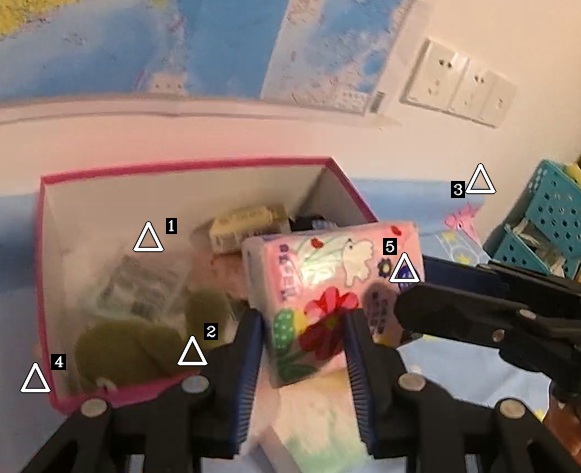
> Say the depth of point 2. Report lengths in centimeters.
19.2 centimeters
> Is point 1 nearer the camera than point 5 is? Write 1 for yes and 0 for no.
0
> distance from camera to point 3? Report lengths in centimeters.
59.1 centimeters
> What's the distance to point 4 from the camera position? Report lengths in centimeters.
20.2 centimeters
